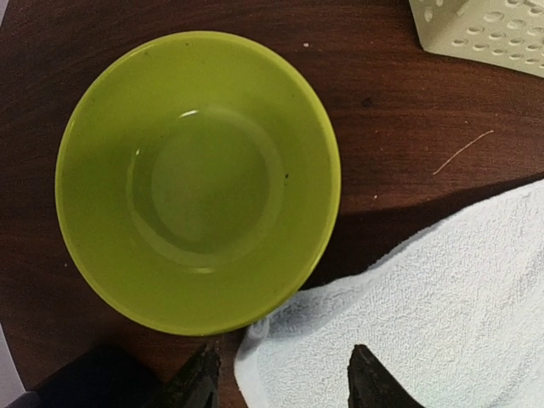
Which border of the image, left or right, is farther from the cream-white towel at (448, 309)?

Left

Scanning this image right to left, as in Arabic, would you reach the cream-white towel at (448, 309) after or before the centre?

Before

